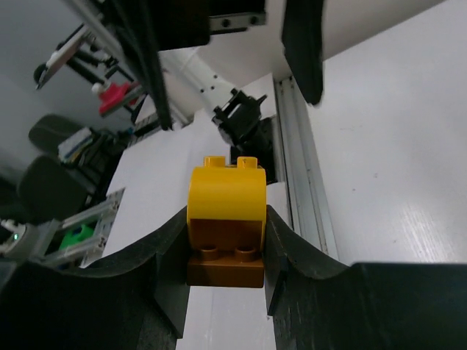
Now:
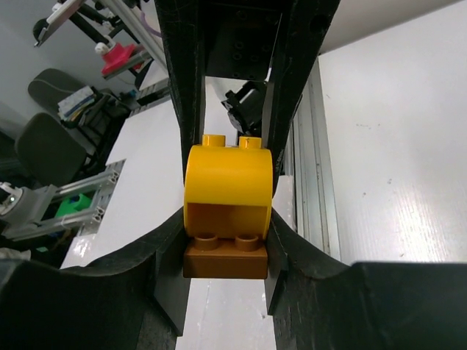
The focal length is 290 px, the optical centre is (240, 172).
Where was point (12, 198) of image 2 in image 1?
[15, 236]
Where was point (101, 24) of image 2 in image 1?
[96, 66]
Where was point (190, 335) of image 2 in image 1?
[198, 348]
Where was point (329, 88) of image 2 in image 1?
hidden
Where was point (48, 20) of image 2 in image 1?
[48, 64]
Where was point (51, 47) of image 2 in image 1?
[50, 94]
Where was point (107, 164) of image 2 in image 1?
[108, 194]
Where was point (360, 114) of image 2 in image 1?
[343, 119]
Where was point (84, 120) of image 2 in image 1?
[84, 160]
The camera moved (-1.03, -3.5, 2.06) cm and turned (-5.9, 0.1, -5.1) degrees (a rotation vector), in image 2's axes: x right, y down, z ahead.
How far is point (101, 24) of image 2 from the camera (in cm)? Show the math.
In image 1: (96, 66)
Lens distortion: small
Without the rotation = (96, 66) rotated by (5.9, -0.1, 5.1) degrees = (100, 17)
Disparity in y = 17 - 24 = -7 px, too small to triangulate
Estimated depth ≈ 124.2 cm
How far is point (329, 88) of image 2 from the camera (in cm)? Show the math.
In image 1: hidden, so can't triangulate
Estimated depth ≈ 61.0 cm
